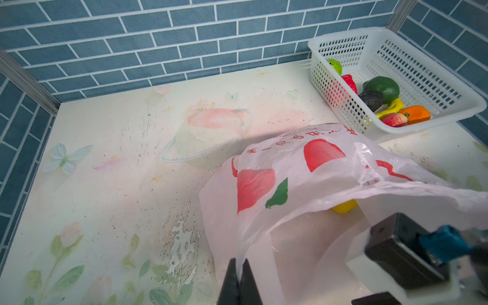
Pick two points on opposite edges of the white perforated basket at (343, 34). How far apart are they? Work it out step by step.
Real size ≈ 35.7 cm
Edges: (313, 38), (436, 126)
Size in pixels = sqrt((436 - 313)^2 + (126 - 38)^2) = 151 px
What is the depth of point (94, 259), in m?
0.325
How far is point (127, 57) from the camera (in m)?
0.517
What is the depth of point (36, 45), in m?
0.443
